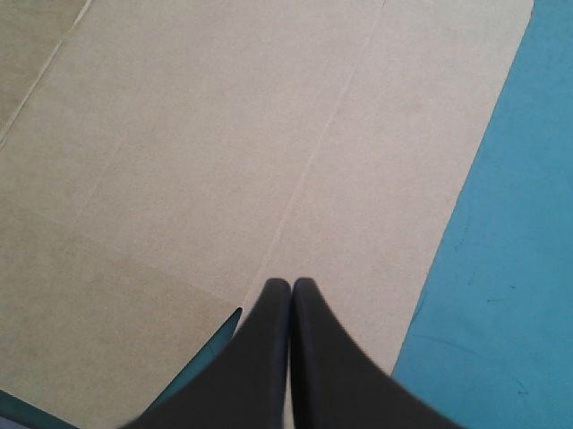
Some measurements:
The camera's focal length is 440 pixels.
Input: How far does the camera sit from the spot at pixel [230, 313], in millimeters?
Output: The spot at pixel [230, 313] sits about 277mm away.
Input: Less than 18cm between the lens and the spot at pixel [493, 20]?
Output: No.
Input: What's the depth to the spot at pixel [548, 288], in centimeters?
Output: About 29.1cm from the camera.
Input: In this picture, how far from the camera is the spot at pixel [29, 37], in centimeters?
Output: Estimated at 30.3cm.
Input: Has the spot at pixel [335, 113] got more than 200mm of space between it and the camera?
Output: Yes.
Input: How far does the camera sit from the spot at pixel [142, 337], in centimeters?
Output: Approximately 27.1cm.
